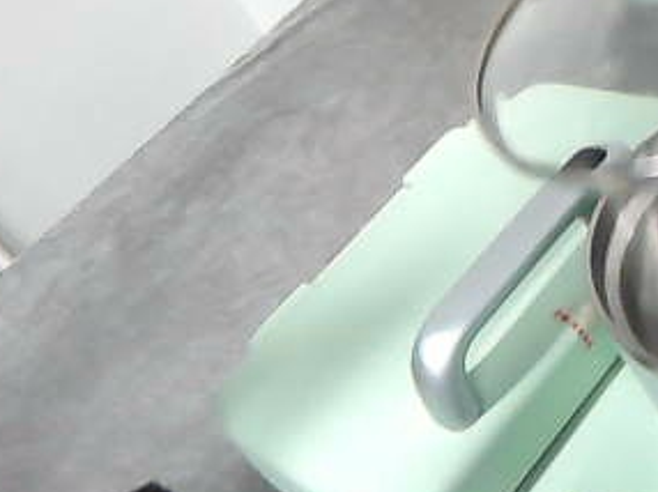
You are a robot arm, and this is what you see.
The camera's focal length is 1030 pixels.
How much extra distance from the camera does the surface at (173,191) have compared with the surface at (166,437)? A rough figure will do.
Approximately 9 in.
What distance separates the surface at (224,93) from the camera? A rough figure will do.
I'd estimate 39 in.
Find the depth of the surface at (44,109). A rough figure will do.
The camera is 63 in from the surface at (44,109).
